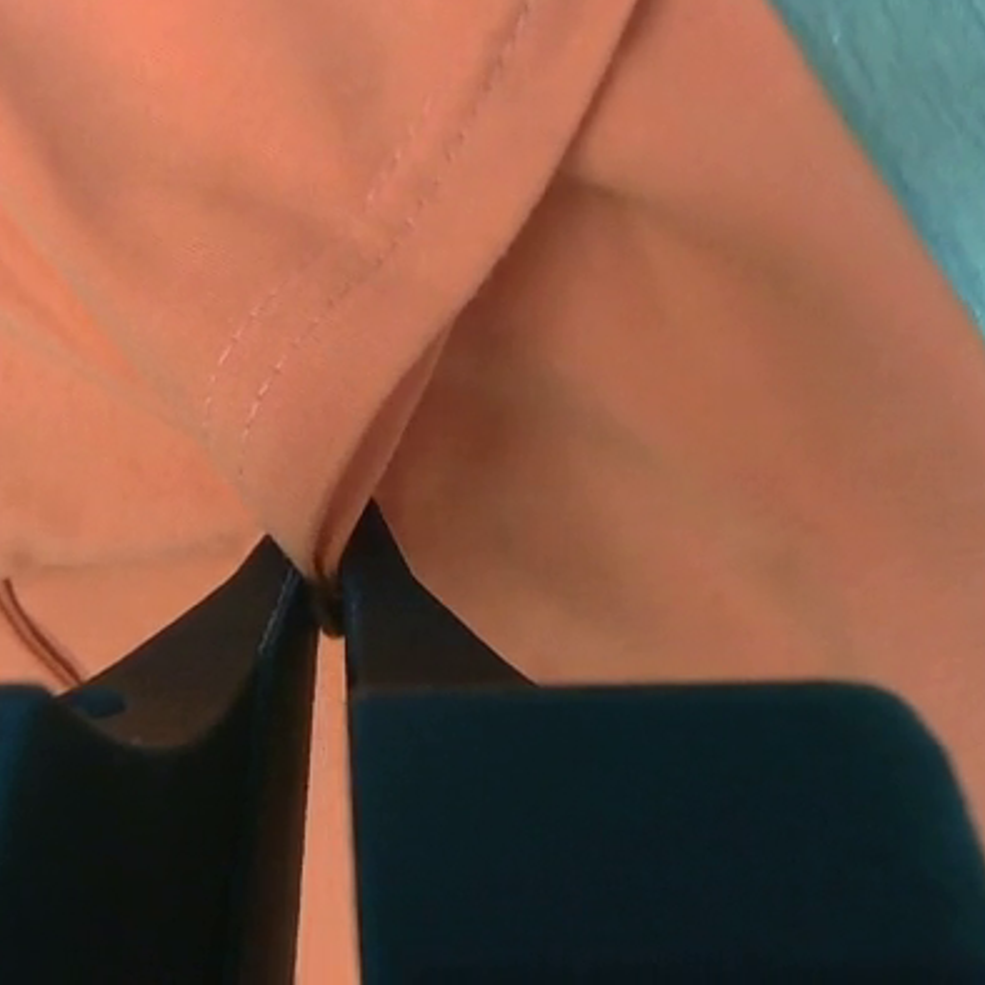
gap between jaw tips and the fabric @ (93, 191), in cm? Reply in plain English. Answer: The fabric @ (93, 191) lies roughly 6.1 cm from the fingertips.
